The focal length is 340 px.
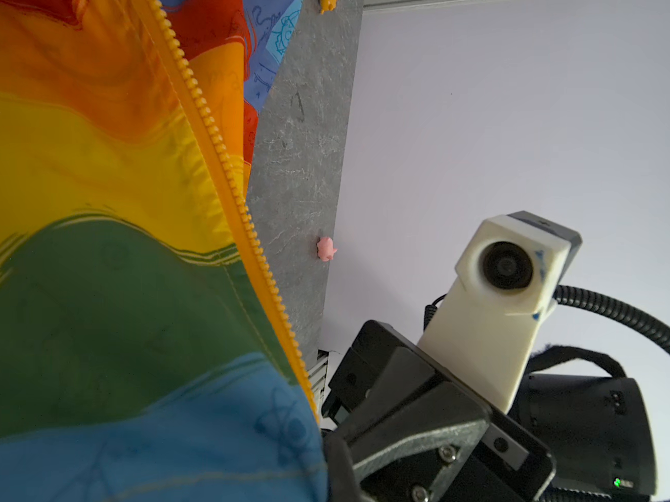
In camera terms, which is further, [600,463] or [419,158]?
[419,158]

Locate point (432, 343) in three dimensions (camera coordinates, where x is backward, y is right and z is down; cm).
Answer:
(-16.3, 4.5, 4.1)

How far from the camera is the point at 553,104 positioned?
66.8 centimetres

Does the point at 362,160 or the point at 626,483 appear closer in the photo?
the point at 626,483

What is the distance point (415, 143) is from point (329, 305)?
1.202 feet

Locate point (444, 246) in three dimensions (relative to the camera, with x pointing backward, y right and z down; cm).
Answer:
(-71.2, 21.6, -0.7)

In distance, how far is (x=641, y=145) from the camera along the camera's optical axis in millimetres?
634

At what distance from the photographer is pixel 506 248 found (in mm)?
143

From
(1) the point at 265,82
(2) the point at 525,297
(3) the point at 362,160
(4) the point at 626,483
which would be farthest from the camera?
(3) the point at 362,160

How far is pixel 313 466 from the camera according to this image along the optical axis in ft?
0.238

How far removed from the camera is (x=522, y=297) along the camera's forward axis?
139 mm

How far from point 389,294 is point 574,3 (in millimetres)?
587

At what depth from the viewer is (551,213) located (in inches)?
26.29

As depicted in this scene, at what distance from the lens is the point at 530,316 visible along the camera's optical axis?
14.1cm

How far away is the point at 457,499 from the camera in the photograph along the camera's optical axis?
0.142 m

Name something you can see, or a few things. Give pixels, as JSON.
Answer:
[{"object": "cloth", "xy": [26, 282]}]

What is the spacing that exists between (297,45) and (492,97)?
0.414m

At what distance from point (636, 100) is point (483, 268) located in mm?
707
